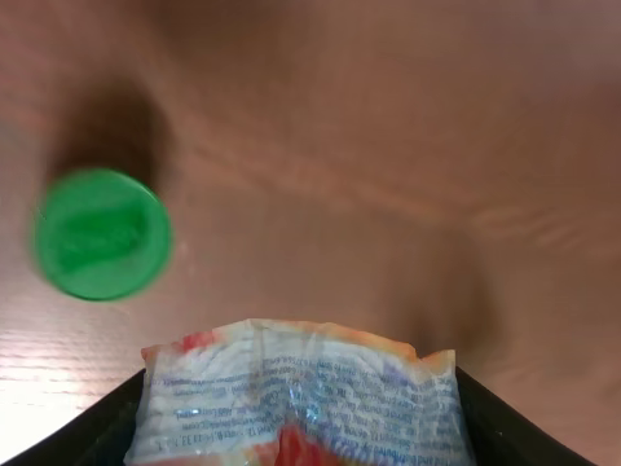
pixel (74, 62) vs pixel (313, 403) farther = Pixel (74, 62)
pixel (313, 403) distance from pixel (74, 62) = 27.0 centimeters
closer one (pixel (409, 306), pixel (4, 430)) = Pixel (4, 430)
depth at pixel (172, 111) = 28.6 centimeters
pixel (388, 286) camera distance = 40.8 centimeters
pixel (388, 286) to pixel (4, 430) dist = 32.0 centimeters
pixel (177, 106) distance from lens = 28.7 centimeters
